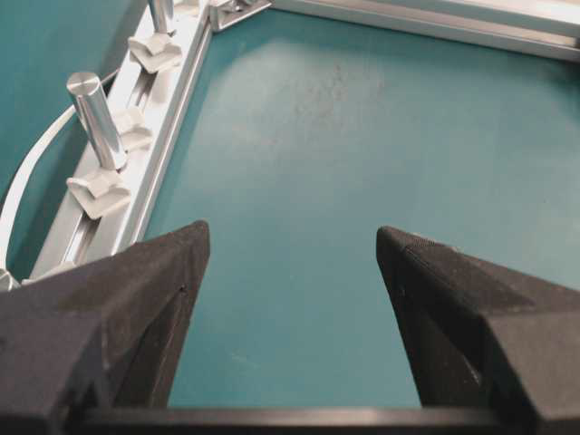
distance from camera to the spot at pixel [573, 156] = 30.2 cm
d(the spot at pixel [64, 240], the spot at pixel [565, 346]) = 19.4 cm
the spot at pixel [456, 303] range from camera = 10.1 cm
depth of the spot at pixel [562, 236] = 28.0 cm
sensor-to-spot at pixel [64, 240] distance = 23.0 cm
